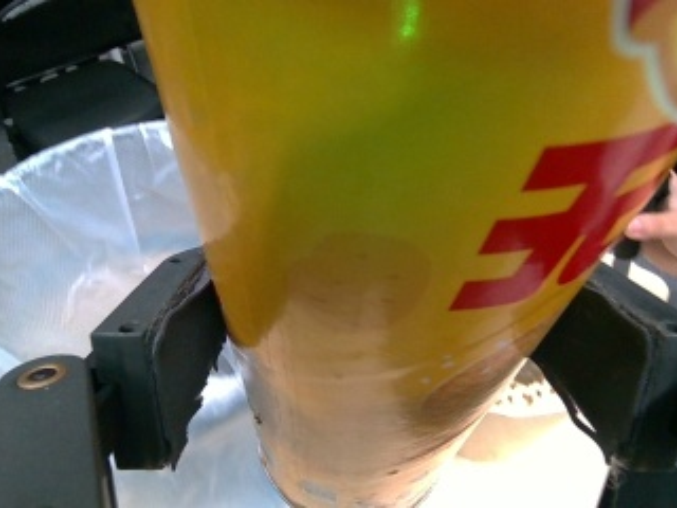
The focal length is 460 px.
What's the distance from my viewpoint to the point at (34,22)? 876 millimetres
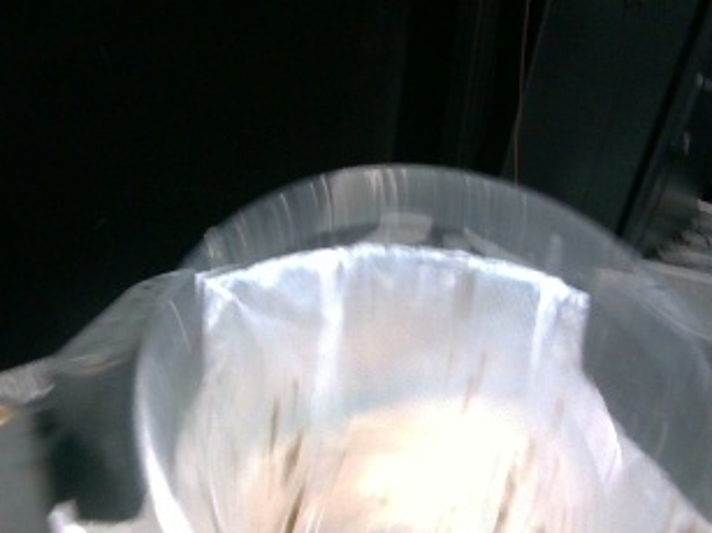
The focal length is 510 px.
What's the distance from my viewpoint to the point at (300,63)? 1063 millimetres
